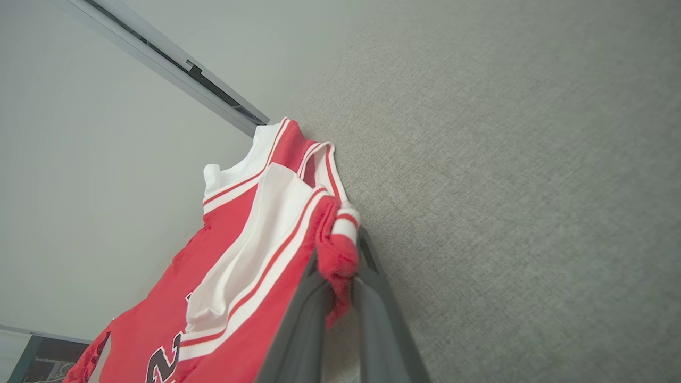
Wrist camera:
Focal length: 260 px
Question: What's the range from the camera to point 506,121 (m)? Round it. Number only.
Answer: 0.13

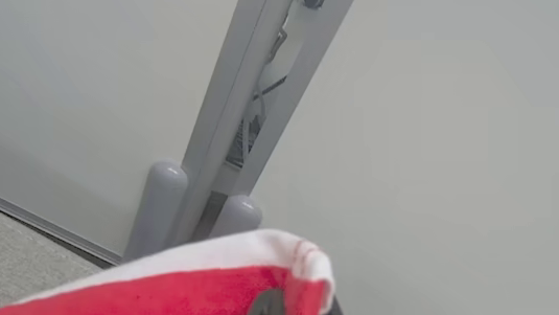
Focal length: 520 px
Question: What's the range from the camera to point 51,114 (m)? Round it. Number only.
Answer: 0.48

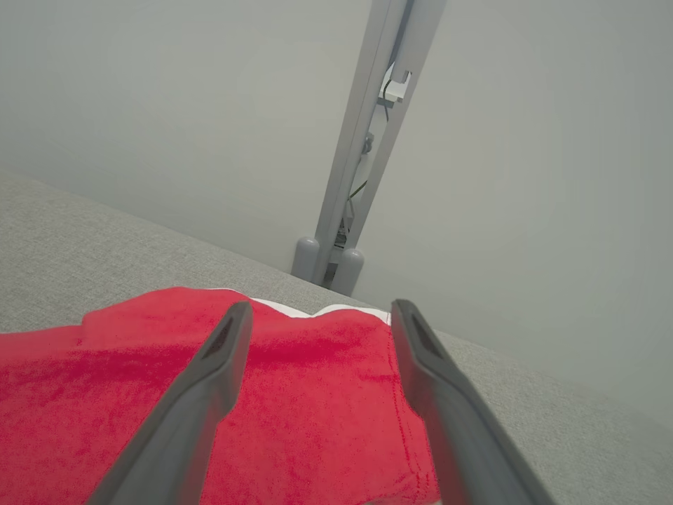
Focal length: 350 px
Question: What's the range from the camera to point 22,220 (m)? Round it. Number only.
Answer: 0.24

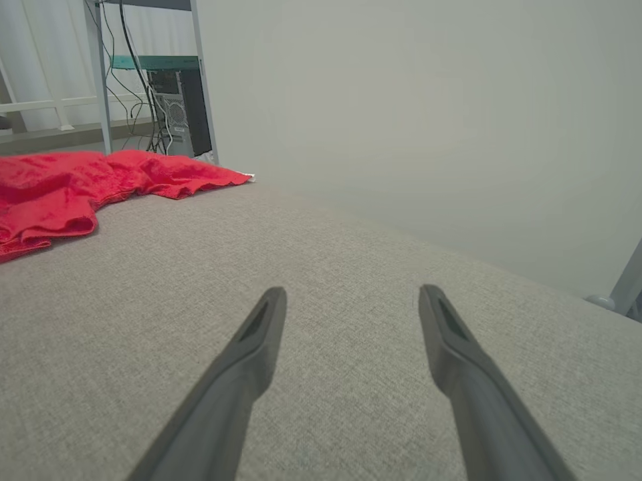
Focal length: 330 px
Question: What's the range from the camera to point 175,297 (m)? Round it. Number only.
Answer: 0.22

